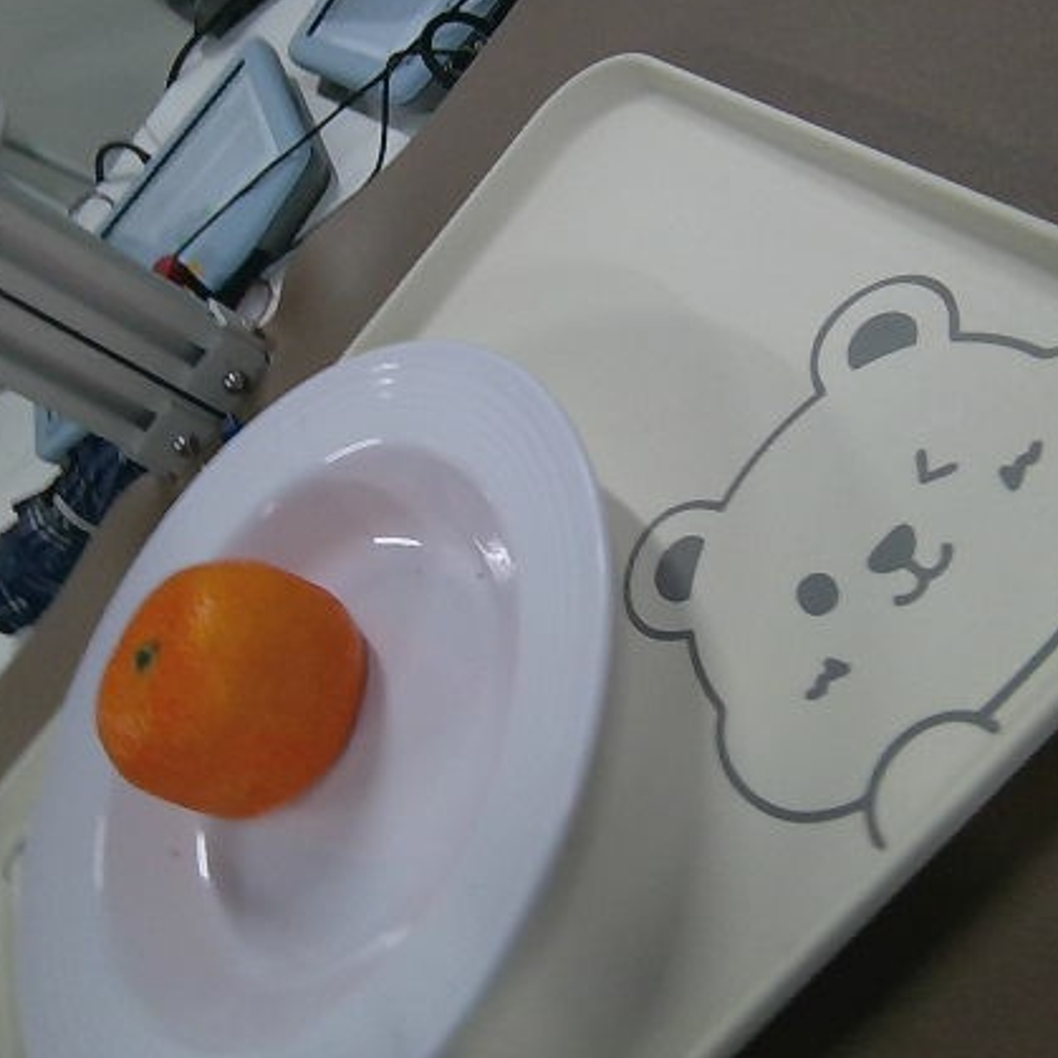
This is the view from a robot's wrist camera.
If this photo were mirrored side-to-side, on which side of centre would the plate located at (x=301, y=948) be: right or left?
right

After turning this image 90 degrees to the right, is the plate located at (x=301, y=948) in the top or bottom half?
top

